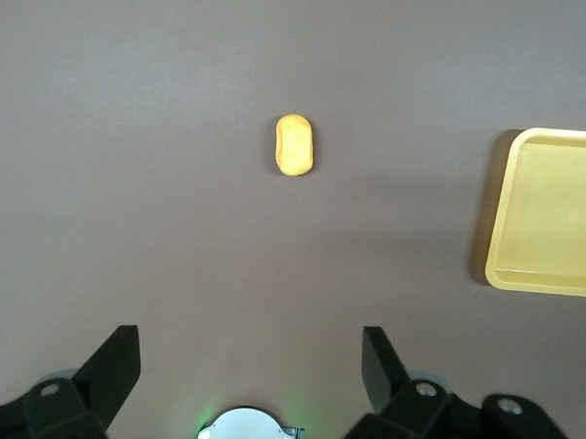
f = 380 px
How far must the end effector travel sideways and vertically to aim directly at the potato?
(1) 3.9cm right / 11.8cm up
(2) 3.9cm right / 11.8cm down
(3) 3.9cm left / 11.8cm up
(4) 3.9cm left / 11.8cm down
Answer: (1)
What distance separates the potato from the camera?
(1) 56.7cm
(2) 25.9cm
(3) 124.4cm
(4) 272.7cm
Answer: (1)
